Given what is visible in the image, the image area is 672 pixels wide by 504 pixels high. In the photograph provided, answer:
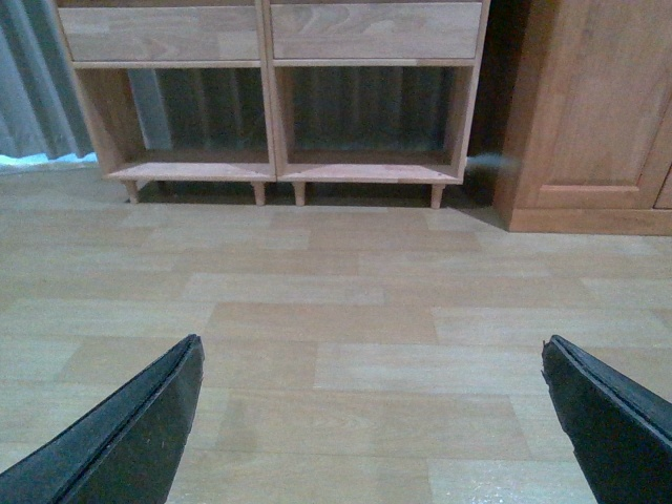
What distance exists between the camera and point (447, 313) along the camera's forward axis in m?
0.93

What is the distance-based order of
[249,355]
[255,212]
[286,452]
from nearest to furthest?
[286,452]
[249,355]
[255,212]

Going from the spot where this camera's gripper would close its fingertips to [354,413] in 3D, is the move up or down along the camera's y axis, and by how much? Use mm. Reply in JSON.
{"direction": "down", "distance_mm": 241}

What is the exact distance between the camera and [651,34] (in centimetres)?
95.7

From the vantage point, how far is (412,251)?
1.14 metres

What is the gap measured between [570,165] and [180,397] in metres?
1.27

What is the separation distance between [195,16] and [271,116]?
32.2 centimetres

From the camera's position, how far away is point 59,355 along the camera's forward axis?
82.2 cm

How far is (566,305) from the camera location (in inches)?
37.39

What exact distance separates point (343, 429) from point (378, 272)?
0.47 m

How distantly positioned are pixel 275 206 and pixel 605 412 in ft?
4.41

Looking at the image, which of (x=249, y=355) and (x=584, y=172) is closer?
(x=249, y=355)

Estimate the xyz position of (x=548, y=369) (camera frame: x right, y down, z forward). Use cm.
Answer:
(5.1, 2.7, 9.9)

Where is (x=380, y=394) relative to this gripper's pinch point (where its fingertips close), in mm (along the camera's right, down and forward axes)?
(71, 221, 641)

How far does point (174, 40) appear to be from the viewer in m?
1.13

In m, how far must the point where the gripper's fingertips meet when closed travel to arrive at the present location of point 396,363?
0.73

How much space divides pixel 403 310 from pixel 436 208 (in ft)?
1.78

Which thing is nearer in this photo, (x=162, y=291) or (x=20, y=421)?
(x=20, y=421)

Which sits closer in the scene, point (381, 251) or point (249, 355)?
point (249, 355)

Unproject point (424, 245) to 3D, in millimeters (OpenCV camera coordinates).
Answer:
(247, -34, 1170)

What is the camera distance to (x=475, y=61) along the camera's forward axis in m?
1.13

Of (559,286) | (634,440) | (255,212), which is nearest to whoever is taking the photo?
(634,440)

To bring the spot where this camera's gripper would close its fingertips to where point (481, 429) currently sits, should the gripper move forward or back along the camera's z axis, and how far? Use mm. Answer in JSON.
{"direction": "forward", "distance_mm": 573}

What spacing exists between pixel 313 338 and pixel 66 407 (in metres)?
0.45

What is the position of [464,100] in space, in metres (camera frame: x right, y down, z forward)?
(0.385, -0.470, 1.247)

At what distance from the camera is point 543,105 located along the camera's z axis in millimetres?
1052

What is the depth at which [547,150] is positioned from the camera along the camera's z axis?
43.76 inches
